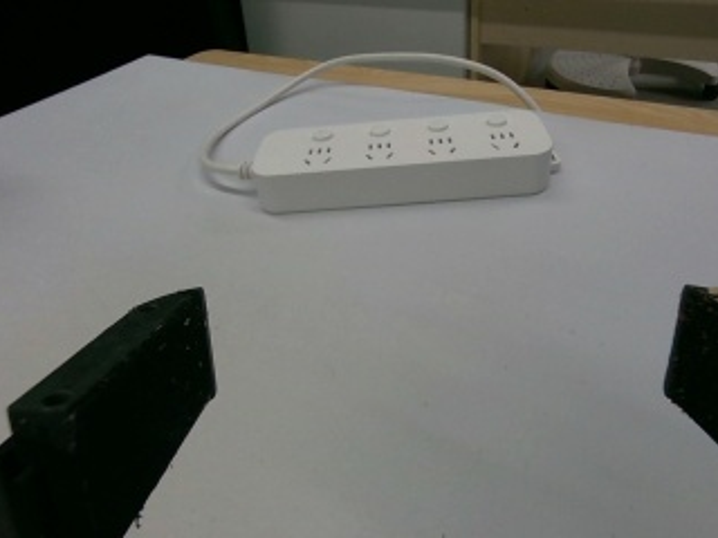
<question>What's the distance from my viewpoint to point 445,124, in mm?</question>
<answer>Close to 343 mm.</answer>
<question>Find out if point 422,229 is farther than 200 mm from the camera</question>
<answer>yes</answer>
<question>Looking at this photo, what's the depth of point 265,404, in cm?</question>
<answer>I'd say 22.5 cm.</answer>
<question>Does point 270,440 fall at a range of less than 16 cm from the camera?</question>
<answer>no</answer>
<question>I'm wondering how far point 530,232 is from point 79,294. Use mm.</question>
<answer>Approximately 276 mm.</answer>
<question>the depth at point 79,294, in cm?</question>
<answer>Maybe 30.2 cm.</answer>
